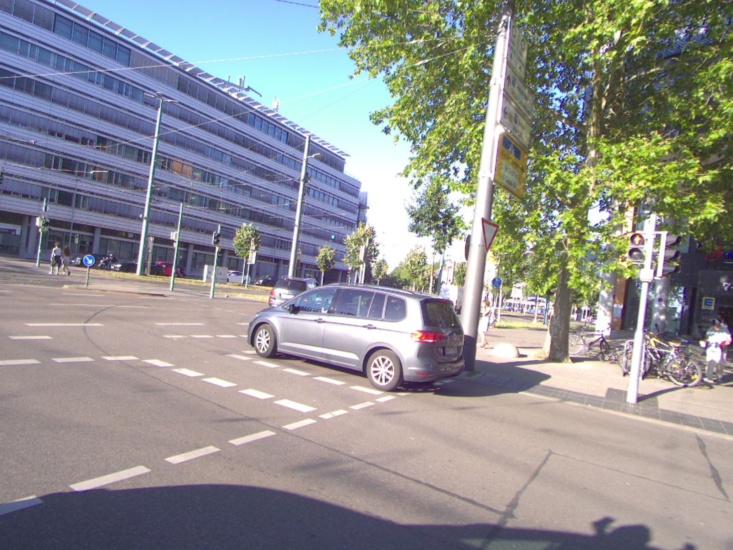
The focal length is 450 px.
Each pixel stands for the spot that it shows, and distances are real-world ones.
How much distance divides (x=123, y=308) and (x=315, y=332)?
872 centimetres

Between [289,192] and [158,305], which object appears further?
[289,192]

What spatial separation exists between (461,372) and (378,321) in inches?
60.8

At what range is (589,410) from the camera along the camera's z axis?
8071 mm

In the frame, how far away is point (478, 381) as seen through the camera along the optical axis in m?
9.60

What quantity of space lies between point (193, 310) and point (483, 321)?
33.9 feet

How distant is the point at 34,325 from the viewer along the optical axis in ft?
28.9

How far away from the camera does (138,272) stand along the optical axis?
3621cm

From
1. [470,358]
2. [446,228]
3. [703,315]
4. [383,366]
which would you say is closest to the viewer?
[383,366]

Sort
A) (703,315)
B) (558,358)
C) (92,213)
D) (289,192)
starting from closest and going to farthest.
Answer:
(558,358) < (703,315) < (92,213) < (289,192)

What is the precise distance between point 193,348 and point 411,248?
128 feet

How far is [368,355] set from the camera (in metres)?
7.39

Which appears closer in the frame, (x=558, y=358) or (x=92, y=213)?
(x=558, y=358)

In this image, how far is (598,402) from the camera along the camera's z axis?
870cm

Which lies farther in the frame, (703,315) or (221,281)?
(221,281)

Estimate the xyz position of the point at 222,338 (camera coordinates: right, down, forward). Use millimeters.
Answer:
(-3384, 1456, 10549)

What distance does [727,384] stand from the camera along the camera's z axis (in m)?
13.9

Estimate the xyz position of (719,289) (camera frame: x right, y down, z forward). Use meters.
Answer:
(23.41, 0.96, 30.44)

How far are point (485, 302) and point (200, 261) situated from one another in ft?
180

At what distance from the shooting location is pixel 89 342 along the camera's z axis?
26.1 ft

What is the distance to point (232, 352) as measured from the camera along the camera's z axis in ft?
29.5

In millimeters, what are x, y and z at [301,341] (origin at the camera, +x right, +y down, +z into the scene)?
(-1202, 1176, 8271)

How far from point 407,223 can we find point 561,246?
1290 cm
